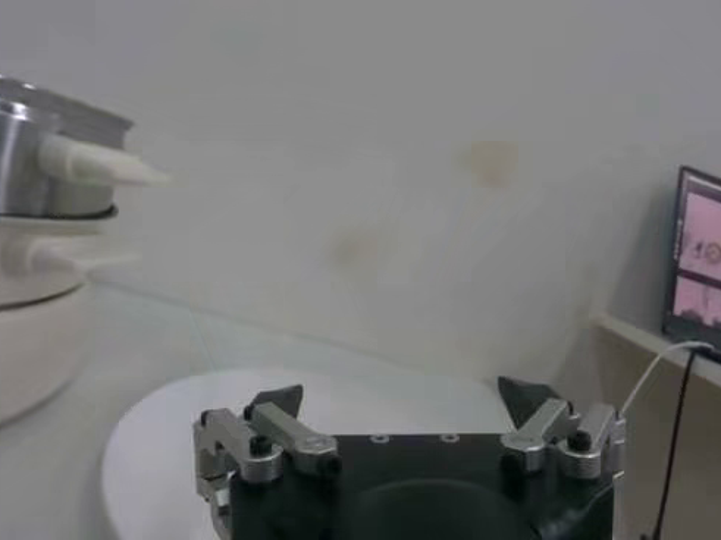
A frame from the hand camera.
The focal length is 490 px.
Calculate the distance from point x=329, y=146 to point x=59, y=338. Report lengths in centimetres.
Around 41.2 centimetres, point to point.
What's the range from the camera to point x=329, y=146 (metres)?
0.660 metres.
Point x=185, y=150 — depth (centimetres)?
Its depth is about 65.3 centimetres.
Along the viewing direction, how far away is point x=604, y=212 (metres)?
0.715 metres from the camera.
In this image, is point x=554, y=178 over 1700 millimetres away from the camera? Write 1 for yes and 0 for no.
0
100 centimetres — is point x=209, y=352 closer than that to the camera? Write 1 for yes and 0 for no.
1
